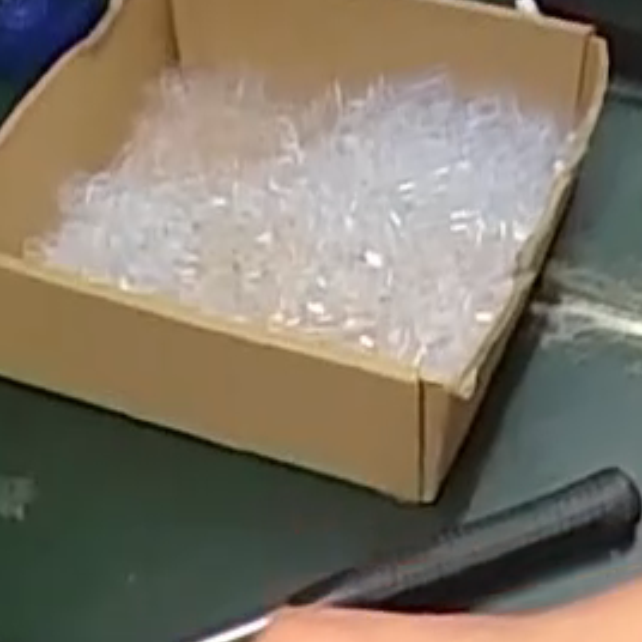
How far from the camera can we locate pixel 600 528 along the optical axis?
49.0 centimetres

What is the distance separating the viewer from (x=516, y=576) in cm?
48.4

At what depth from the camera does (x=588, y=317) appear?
0.57 metres

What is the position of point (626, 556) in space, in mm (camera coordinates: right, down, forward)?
(105, 81, 497)

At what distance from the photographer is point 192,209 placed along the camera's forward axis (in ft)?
1.94

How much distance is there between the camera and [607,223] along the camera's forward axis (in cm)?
60.5

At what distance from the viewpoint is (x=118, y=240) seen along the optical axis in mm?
571

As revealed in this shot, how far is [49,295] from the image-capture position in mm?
498

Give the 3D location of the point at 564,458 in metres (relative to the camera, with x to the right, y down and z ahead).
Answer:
(0.086, 0.049, 0.510)

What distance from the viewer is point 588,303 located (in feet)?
1.89

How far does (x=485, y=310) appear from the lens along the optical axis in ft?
1.83
